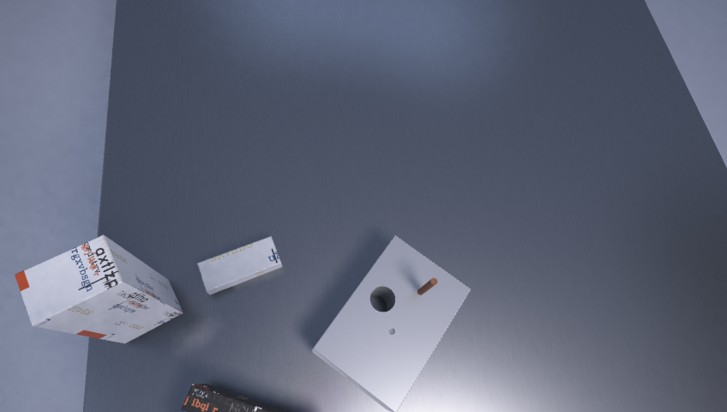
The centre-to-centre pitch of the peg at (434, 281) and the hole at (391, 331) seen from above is 3.9 centimeters.
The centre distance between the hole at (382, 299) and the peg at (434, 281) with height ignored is 3.2 centimeters.
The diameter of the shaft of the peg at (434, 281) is 0.5 centimeters.
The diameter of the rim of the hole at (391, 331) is 0.5 centimeters.
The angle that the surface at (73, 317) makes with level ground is 90 degrees.
